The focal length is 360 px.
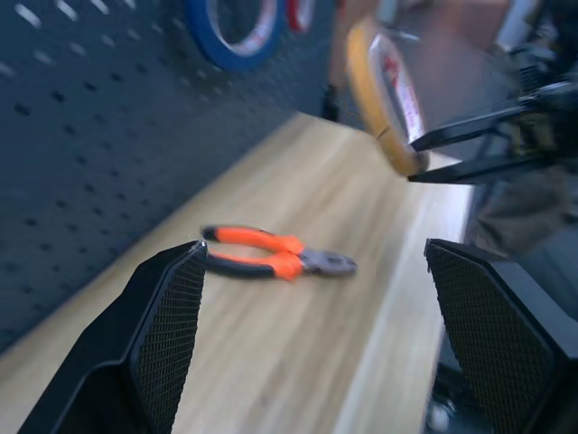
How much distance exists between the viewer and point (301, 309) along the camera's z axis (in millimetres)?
307

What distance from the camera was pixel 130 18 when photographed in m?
0.237

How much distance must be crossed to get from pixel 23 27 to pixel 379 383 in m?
0.317

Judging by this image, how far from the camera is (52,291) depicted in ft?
0.886

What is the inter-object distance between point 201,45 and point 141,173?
0.382 ft

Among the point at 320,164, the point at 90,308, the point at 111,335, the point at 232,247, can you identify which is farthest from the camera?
the point at 320,164

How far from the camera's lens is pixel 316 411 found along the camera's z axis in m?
0.247

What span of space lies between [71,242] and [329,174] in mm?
306

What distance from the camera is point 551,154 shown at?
234mm

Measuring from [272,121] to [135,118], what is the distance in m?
0.258

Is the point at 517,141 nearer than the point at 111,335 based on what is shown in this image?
No

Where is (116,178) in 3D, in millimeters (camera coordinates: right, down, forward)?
(-137, -32, 281)

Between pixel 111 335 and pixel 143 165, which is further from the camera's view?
pixel 143 165

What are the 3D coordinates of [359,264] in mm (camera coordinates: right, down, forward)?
(70, 46, 354)

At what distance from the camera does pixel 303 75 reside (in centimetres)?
54.4

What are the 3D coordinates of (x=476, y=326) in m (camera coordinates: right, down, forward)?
(0.042, 0.024, 0.078)

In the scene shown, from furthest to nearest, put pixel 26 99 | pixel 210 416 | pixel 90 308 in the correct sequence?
1. pixel 90 308
2. pixel 210 416
3. pixel 26 99

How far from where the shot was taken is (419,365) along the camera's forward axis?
10.97 inches

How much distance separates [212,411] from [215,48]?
10.40 inches

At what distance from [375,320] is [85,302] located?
0.242 m

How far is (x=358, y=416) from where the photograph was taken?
24.7 cm

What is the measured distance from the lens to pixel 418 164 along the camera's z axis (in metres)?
0.258

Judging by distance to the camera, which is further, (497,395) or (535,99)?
(535,99)
